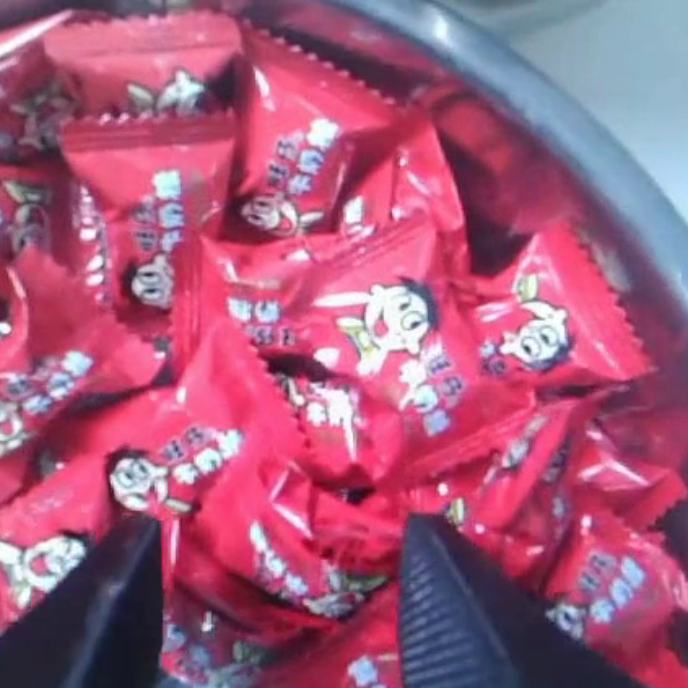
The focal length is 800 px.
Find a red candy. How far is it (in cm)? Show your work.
Pixel: (134, 65)
Endpoints: (54, 64), (231, 64)
Size in the image = 231 - 54 = 177 px
Real size ≈ 2.8 cm
Depth = focal length × real size / size in the image = 800 × 2.8 / 177 = 12.7 cm
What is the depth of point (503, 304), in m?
0.141
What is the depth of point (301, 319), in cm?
13.4
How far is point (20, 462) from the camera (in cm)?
13.7
